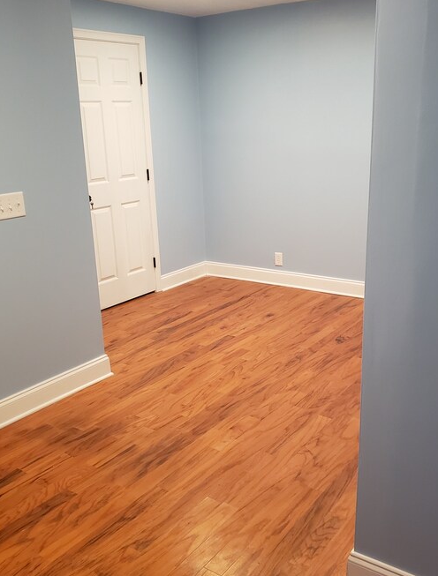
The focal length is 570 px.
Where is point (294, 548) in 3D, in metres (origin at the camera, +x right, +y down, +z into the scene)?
(0.28, 0.95, 2.05)

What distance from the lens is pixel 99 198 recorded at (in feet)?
15.2

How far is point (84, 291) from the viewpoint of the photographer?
3.31 m

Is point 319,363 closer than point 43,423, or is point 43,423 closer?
point 43,423

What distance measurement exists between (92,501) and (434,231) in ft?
5.75

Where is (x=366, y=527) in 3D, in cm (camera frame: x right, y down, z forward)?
(47, 76, 178)

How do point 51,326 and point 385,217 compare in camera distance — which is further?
point 51,326

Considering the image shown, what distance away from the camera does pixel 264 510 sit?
2266 mm

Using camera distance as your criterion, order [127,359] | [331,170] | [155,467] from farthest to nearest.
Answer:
1. [331,170]
2. [127,359]
3. [155,467]

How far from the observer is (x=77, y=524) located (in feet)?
7.32

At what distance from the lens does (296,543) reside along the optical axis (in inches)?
81.8

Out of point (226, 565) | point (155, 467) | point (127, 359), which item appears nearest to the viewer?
point (226, 565)

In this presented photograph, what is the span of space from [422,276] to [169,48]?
4.17m

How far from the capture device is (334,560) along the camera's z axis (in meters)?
1.99

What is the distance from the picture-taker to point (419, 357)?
1.58m

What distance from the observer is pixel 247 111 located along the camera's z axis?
515 centimetres

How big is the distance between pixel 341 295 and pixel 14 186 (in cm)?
305

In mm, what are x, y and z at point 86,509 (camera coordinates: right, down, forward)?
(-546, 910, 2315)

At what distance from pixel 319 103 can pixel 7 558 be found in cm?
402

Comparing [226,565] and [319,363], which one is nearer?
[226,565]

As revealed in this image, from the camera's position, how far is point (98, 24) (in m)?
4.35

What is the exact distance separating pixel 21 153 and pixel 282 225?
284 cm

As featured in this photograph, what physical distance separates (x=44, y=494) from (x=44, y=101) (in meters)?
1.93
